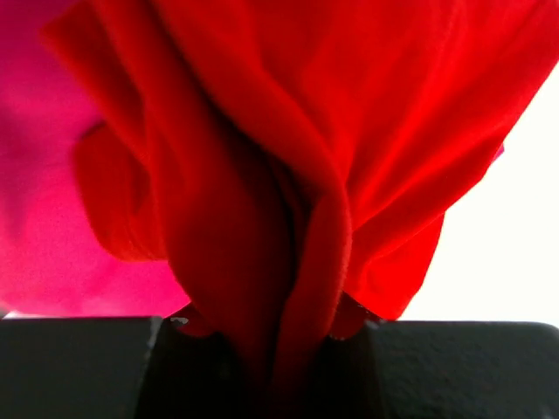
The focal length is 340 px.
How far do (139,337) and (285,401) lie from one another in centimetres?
5.0

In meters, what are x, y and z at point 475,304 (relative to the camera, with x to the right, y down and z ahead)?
(0.193, 0.089, 0.338)

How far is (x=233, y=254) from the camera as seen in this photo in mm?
80

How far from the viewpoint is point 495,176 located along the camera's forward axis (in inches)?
10.83

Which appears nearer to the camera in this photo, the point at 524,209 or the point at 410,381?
the point at 410,381

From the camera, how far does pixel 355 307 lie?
7.6 cm

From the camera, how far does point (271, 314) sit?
0.263 ft

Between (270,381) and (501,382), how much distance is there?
0.053 meters

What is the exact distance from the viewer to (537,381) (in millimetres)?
29

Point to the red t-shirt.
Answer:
(263, 175)

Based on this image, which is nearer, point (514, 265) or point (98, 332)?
point (98, 332)

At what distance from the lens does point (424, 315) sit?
34.3 cm

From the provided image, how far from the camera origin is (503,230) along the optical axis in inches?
11.76

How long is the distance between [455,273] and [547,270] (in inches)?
3.44

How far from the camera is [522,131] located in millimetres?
257

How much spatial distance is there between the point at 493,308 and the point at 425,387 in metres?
0.379

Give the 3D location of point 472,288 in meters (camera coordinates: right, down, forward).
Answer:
(0.185, 0.071, 0.328)

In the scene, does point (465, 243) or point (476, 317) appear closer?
point (465, 243)
